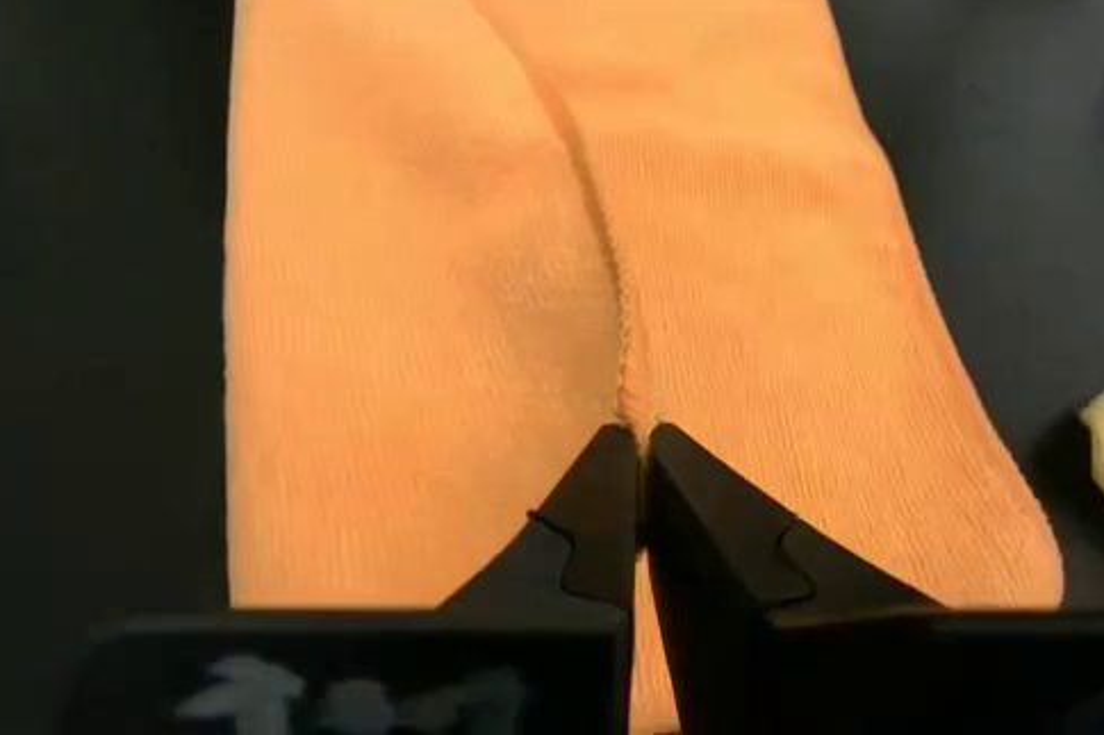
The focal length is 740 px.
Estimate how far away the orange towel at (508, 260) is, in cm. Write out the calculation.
Real size: about 20.3 cm
Opposite edges: (231, 260), (916, 260)
Apparent size = 916 - 231 = 685 px
Distance from the camera = focal length * real size / apparent size = 740 * 20.3 / 685 = 21.9 cm
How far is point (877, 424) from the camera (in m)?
0.201
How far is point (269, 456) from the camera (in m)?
0.165
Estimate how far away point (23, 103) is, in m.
0.206
